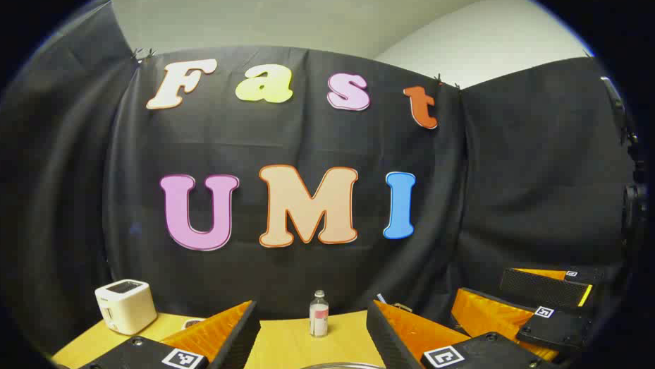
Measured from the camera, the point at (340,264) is 74 centimeters away.
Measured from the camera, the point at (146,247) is 61 centimeters away.
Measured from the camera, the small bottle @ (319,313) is 55 centimeters away.
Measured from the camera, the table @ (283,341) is 51 centimeters away.
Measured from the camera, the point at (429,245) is 78 centimeters away.
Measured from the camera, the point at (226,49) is 78 centimeters away.
